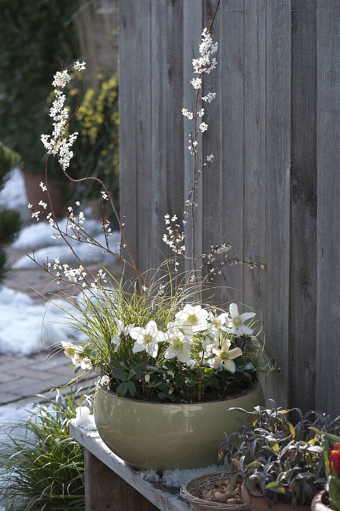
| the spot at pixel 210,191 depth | 2.28 meters |
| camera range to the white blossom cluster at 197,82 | 2.03 meters |
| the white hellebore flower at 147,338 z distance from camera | 1.79 meters |
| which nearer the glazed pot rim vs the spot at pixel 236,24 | The glazed pot rim |
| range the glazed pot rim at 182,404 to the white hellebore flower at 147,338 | 0.15 meters |
